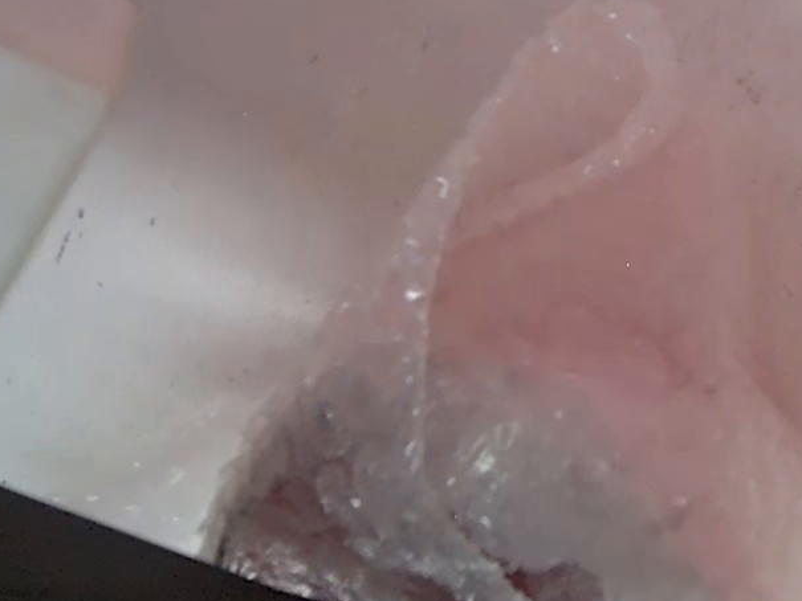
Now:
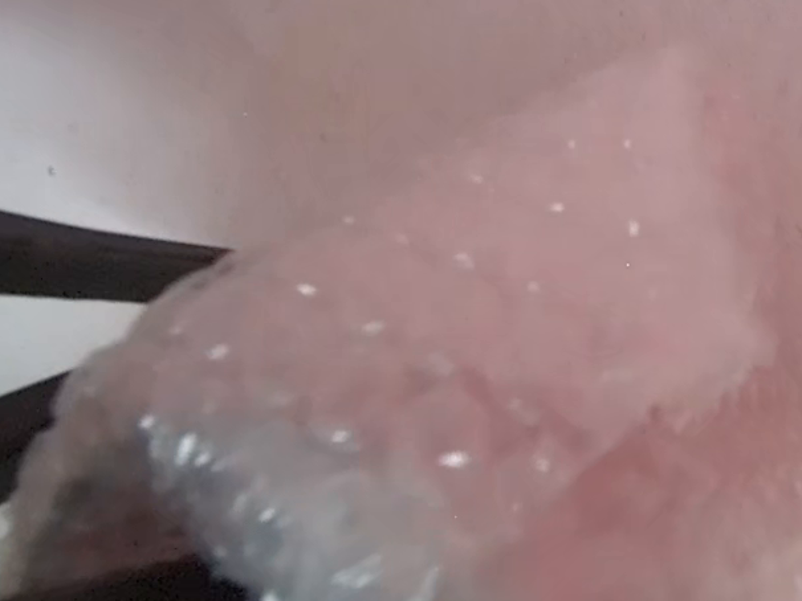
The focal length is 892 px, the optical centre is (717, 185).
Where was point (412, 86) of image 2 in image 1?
[475, 164]
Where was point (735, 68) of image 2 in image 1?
[739, 160]
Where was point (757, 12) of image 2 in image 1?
[759, 118]
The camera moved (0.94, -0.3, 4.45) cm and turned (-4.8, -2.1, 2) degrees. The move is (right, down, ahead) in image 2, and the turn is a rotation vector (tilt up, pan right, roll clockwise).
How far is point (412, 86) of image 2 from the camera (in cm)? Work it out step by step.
Same point in image 1: (475, 164)
Lens distortion: small
Corrected for the turn = (475, 164) rotated by (4.8, 2.1, -2) degrees = (507, 97)
Parallax in x = 507 - 412 = 95 px
Pixels from centre = 507 - 717 = -210 px
Depth = (focal length · move right - pixels from centre · move ahead) / parallax = (892 · 0.94 - (-210) · 4.45) / 95 = (838.48 - (-934.5)) / 95 = 1772.98 / 95 = 18.7 cm
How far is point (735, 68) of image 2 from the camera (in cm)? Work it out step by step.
Same point in image 1: (739, 160)
Lens distortion: small
Corrected for the turn = (739, 160) rotated by (4.8, 2.1, -2) degrees = (770, 83)
Parallax in x = 770 - 735 = 35 px
Pixels from centre = 770 - 717 = 53 px
Depth = (focal length · move right - pixels from centre · move ahead) / parallax = (892 · 0.94 - 53 · 4.45) / 35 = (838.48 - 235.85) / 35 = 602.63 / 35 = 17.2 cm
